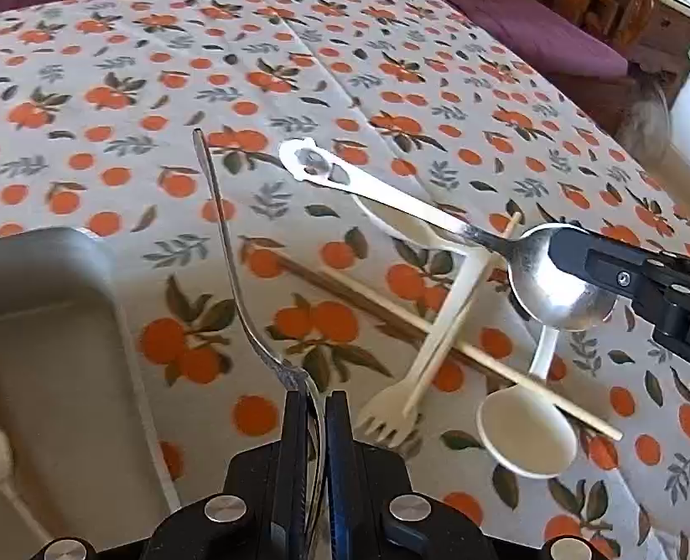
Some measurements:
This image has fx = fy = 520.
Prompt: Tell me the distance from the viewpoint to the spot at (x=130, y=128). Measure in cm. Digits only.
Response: 34.3

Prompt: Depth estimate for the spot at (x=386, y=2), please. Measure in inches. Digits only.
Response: 25.0

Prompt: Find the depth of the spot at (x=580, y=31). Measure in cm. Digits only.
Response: 110.6

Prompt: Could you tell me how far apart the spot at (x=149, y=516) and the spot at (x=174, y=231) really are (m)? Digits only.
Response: 0.164

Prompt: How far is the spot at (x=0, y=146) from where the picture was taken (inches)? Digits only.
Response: 12.1

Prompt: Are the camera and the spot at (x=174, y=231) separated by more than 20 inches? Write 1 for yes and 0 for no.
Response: 0

